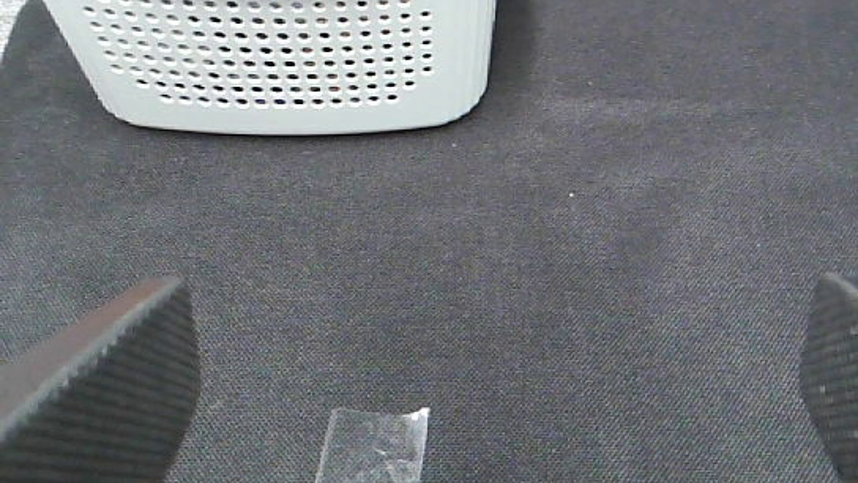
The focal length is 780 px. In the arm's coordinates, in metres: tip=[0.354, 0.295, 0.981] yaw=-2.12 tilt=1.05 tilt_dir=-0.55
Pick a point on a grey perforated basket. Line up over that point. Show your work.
Grey perforated basket: pixel (286, 44)
Going straight down, the gripper lands: below the image
Error right in the image ≈ -0.106 m
Error up in the image ≈ 0.235 m
Image right, in the arm's axes = (cos(yaw), sin(yaw)) = (cos(-2.12), sin(-2.12)) = (-0.522, -0.853)
Image up, in the arm's axes = (-sin(yaw), cos(yaw)) = (0.853, -0.522)
Move = error right × image right + error up × image up = -0.106 × (-0.522, -0.853) + 0.235 × (0.853, -0.522) = (0.256, -0.032) m
Goal = tip + move = (0.354, 0.295) + (0.256, -0.032) = (0.610, 0.263) m
Distance to move = √(0.256² + (-0.032)²) = 0.258 m
Lined up to begin with (within 0.02 m)? 0.258 ≥ 0.02, so no
